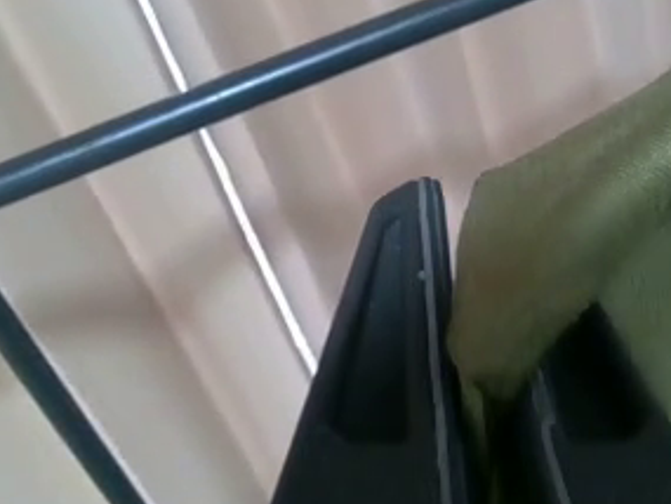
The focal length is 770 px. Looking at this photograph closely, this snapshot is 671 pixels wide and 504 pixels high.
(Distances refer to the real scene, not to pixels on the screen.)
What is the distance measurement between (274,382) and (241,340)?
0.216ft

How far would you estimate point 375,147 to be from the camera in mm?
732

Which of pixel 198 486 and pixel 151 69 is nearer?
pixel 151 69

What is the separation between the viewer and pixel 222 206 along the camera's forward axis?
0.723 meters

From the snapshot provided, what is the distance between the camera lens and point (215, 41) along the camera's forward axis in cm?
65.2

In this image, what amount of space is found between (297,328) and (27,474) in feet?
1.063

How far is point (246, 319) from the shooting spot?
0.795 meters

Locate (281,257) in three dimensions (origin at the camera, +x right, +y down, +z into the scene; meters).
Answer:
(-0.051, 0.005, 0.756)

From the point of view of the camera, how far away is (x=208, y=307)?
79.1 cm

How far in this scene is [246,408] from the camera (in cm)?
87.1

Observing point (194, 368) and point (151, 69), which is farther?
point (194, 368)

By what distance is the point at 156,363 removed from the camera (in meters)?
0.818

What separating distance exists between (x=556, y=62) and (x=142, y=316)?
482 millimetres

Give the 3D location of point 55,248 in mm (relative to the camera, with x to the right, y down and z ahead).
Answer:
(-254, -4, 723)

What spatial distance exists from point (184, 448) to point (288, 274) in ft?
0.814

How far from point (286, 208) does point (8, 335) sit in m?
0.337

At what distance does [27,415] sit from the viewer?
0.816 m

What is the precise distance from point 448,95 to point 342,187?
5.29 inches

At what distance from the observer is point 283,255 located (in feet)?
2.485

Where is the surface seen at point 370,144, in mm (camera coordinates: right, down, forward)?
(35, -103, 730)
